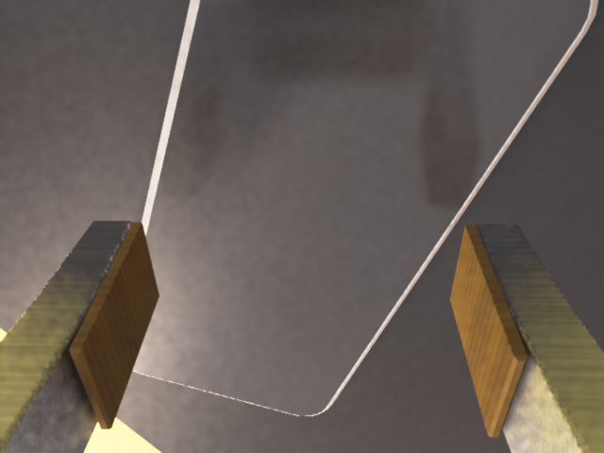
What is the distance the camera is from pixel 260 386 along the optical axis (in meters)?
0.169

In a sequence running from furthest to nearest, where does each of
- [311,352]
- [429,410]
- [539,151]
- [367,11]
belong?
[429,410], [311,352], [539,151], [367,11]

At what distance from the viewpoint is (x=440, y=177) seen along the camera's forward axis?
4.68 inches

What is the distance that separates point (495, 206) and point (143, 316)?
87 mm

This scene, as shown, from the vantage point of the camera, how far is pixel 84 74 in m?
0.118

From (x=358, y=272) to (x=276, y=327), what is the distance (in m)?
0.031

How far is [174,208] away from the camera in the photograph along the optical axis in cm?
12.9

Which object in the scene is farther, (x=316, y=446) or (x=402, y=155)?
(x=316, y=446)

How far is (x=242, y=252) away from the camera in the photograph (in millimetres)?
136

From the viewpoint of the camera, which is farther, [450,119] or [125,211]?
[125,211]

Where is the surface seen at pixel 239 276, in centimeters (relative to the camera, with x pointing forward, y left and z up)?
(14.1, 1.7, -1.3)

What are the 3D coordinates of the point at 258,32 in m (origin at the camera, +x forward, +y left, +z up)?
(0.102, 0.008, 0.037)

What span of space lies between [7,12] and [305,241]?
82mm

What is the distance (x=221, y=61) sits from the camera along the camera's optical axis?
0.348 ft

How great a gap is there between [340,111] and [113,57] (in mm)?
51

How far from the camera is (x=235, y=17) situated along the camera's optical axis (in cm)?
10.1

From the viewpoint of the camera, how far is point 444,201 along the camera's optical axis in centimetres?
12.3

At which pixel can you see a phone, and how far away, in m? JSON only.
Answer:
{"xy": [325, 176], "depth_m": 0.120}
